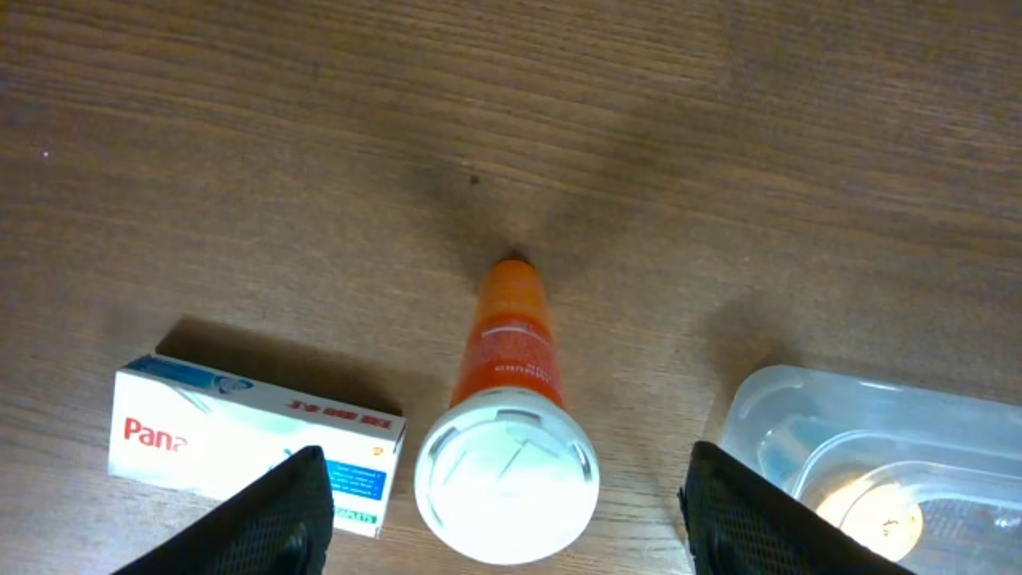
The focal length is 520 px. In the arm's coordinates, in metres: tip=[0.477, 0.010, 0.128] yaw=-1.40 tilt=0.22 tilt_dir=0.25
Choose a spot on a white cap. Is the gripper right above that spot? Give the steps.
White cap: at (505, 468)
Going straight down, the gripper lands at: (507, 472)
Offset right in the image ≈ 0.000 m
Offset up in the image ≈ 0.001 m
Image right, in the arm's axes = (cos(yaw), sin(yaw)) = (cos(-1.40), sin(-1.40)) = (0.170, -0.985)
Image up, in the arm's axes = (-sin(yaw), cos(yaw)) = (0.985, 0.170)
Move = offset right × image right + offset up × image up = 0.000 × (0.170, -0.985) + 0.001 × (0.985, 0.170) = (0.001, 0.000) m
Goal = tip + move = (0.477, 0.010) + (0.001, 0.000) = (0.478, 0.010) m
Length of the move = √(0.001² + 0.000²) = 0.001 m
Lined up (within 0.02 m)? 0.001 < 0.02, so yes
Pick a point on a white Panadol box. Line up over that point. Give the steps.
White Panadol box: at (208, 425)
Going straight down, the gripper lands at: (507, 472)
Offset right in the image ≈ -0.128 m
Offset up in the image ≈ -0.051 m (measured parallel to the ground, though from here the point appears above the landing spot)
Image right, in the arm's axes = (cos(yaw), sin(yaw)) = (cos(-1.40), sin(-1.40)) = (0.170, -0.985)
Image up, in the arm's axes = (-sin(yaw), cos(yaw)) = (0.985, 0.170)
Move = offset right × image right + offset up × image up = -0.128 × (0.170, -0.985) + (-0.051) × (0.985, 0.170) = (-0.072, 0.117) m
Goal = tip + move = (0.477, 0.010) + (-0.072, 0.117) = (0.405, 0.127) m
Length of the move = √((-0.072)² + 0.117²) = 0.137 m
Lined up before the move (within 0.02 m)? 0.137 ≥ 0.02, so no
